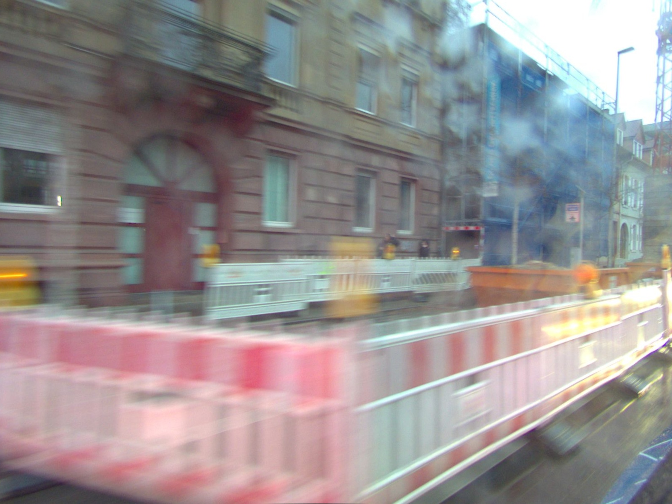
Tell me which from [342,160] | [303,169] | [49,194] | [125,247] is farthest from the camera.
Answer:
[342,160]

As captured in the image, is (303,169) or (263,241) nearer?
(263,241)

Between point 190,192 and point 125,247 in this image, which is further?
point 190,192

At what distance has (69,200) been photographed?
293 inches

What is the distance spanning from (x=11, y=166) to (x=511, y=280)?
1307 cm

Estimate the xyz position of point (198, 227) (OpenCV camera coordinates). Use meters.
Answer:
(-3.32, -0.58, 9.91)

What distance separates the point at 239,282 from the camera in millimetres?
7067

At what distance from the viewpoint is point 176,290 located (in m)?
9.55

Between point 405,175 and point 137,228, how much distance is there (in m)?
8.84

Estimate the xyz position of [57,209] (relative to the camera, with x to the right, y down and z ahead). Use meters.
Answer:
(-5.17, -0.76, 7.53)

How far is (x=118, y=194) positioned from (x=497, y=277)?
720cm

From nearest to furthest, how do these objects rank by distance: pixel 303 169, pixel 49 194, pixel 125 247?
pixel 49 194 → pixel 125 247 → pixel 303 169

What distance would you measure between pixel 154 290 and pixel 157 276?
0.92ft

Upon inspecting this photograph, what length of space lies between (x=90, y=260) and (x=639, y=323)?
8.77 m

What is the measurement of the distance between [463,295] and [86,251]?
8.52m

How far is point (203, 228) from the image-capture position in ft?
32.7

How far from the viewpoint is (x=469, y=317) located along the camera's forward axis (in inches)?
368

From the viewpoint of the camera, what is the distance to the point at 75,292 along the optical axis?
748 centimetres

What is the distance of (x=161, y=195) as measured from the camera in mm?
9262

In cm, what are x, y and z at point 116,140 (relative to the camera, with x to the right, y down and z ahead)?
(-427, -209, 790)

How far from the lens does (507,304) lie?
736cm

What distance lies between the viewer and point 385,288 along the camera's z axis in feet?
34.7
